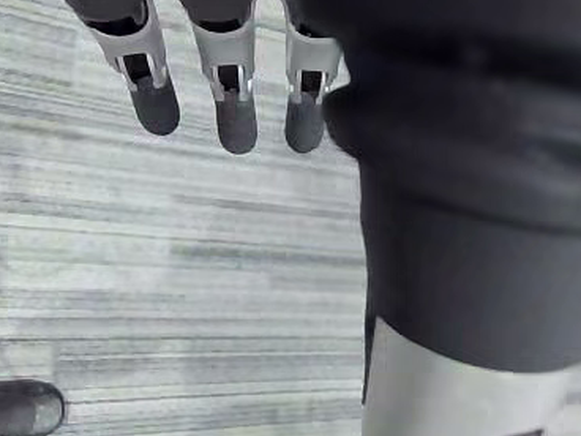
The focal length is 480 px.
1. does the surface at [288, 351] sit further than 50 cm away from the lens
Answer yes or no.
yes
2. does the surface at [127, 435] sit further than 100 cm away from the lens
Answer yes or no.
no
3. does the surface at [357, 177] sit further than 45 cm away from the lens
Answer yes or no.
yes
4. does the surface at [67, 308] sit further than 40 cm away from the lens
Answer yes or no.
yes
